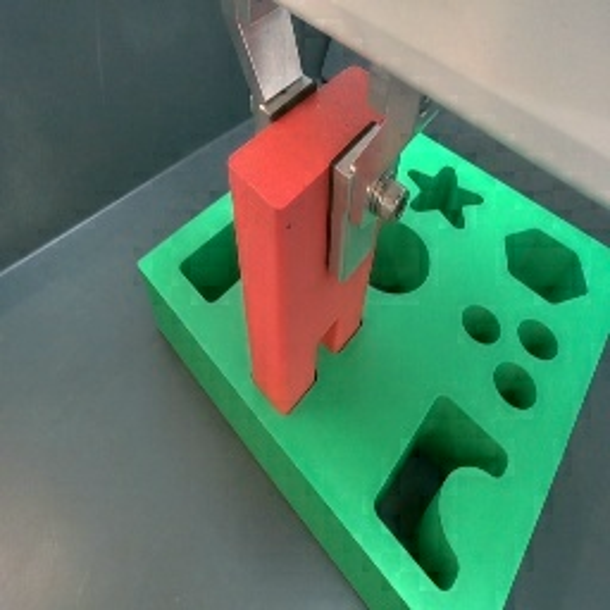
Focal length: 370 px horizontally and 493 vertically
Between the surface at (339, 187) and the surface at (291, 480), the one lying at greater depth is the surface at (291, 480).
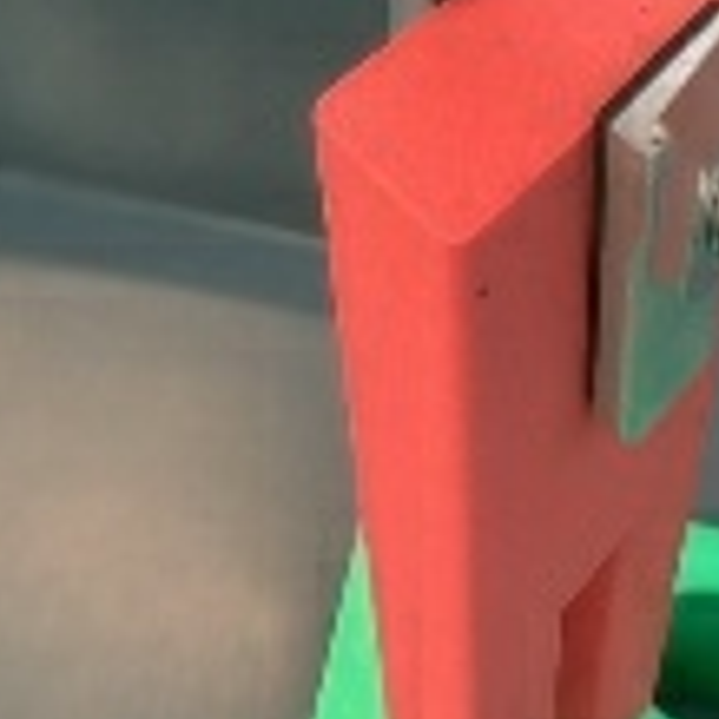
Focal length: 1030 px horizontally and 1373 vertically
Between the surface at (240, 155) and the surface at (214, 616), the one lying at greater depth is the surface at (240, 155).
